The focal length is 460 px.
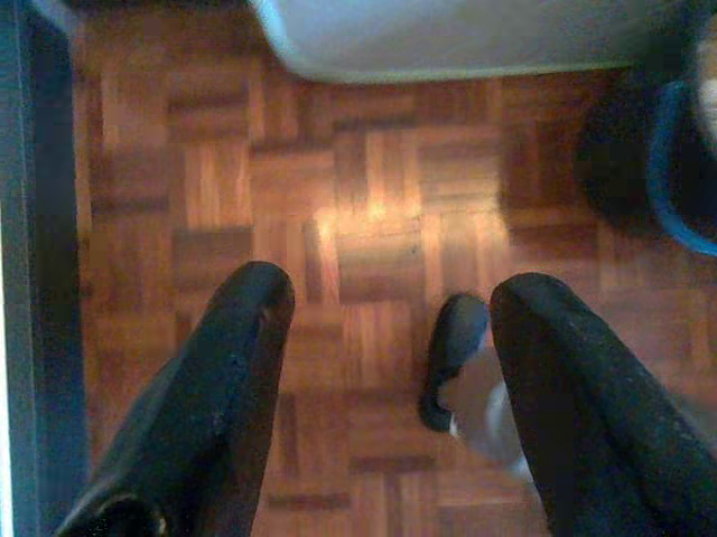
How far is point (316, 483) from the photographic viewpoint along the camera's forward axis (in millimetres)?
643

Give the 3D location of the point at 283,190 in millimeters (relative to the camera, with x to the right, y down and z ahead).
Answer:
(-115, -114, 657)

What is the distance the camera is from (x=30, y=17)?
0.583 m

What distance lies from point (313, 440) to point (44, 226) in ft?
1.521

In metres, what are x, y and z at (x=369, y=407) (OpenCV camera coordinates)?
(0.008, 0.196, 0.641)

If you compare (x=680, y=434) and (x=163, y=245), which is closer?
(x=680, y=434)

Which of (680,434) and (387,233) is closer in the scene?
(680,434)

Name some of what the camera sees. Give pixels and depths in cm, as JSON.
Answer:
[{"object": "parquet floor", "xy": [370, 224], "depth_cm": 64.7}]

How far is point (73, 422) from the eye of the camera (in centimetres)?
61.6

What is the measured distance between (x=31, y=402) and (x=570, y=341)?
2.185 feet

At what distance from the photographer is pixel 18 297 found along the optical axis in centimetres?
54.8

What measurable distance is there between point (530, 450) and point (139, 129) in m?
0.725

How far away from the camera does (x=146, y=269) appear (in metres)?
0.664

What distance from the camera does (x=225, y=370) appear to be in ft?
0.207

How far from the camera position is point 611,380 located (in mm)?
63

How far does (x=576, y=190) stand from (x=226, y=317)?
653 mm

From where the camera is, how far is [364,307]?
0.645m

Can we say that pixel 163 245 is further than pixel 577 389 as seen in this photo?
Yes
